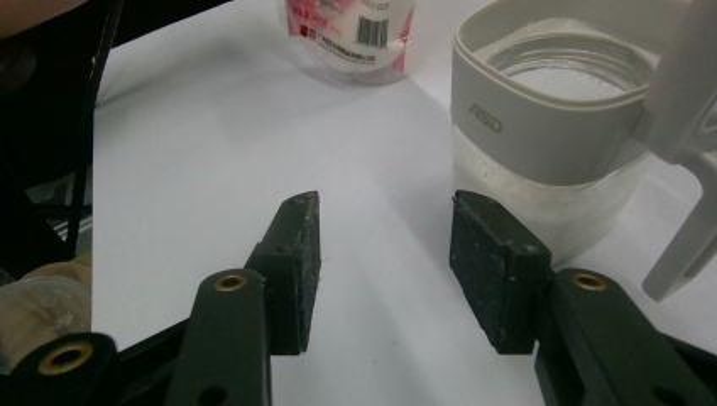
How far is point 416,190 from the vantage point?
230 mm

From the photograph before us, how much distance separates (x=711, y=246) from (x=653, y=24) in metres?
0.084

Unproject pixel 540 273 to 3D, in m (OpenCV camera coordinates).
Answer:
(0.036, 0.014, 0.073)

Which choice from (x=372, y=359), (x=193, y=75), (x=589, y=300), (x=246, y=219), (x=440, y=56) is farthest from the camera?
(x=193, y=75)

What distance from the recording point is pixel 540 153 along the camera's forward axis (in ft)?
0.413

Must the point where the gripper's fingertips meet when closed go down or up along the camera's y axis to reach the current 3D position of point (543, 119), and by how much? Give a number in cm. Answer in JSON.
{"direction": "up", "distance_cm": 3.3}

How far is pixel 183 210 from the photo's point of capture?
10.30 inches

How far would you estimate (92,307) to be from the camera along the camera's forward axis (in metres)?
0.228

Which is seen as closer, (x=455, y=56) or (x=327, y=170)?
(x=455, y=56)

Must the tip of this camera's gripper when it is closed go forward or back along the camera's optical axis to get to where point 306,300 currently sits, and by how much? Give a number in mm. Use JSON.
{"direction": "back", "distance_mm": 31}

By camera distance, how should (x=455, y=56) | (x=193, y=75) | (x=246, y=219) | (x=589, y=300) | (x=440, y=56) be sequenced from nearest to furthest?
(x=589, y=300) < (x=455, y=56) < (x=246, y=219) < (x=440, y=56) < (x=193, y=75)

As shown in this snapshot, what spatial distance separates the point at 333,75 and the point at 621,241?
9.78 inches

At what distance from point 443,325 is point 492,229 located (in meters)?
0.108

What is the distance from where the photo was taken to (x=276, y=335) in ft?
0.251

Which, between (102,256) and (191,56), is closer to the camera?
(102,256)

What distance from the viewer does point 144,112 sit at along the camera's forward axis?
355 mm

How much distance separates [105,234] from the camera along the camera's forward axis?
10.42 inches

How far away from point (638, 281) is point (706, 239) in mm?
64

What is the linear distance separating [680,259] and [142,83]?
0.457 metres

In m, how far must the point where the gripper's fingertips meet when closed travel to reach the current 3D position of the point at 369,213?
0.114

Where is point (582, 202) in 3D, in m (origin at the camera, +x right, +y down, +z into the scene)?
(0.087, 0.000, 0.142)

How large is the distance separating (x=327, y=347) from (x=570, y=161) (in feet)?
0.439

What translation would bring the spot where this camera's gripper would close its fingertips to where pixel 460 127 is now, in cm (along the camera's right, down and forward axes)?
(3.5, -3.9, 4.5)

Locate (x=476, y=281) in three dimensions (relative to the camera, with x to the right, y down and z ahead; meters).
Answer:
(0.029, 0.019, 0.089)

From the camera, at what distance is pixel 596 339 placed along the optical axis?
5.5 cm

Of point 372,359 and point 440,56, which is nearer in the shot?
point 372,359

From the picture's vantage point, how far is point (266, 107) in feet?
1.047
